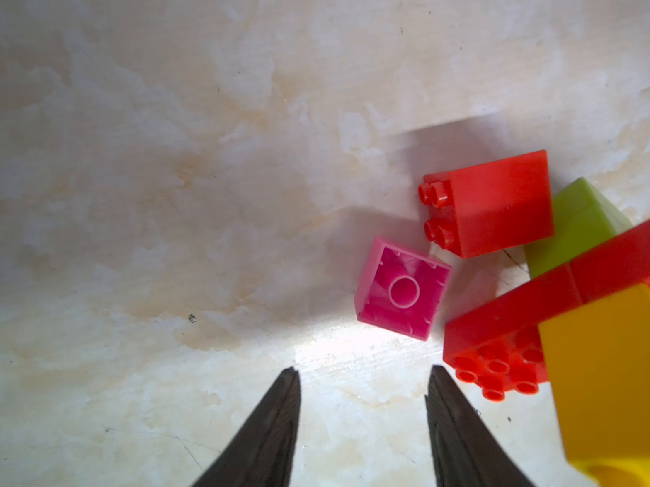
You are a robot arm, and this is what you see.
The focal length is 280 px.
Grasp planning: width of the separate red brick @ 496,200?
3.2 centimeters.
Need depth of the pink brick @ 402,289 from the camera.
11.6 centimeters.
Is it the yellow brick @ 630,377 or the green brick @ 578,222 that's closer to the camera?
The yellow brick.
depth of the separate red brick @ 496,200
10.6 centimeters.
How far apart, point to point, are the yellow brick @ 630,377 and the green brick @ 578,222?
5.8 centimeters.
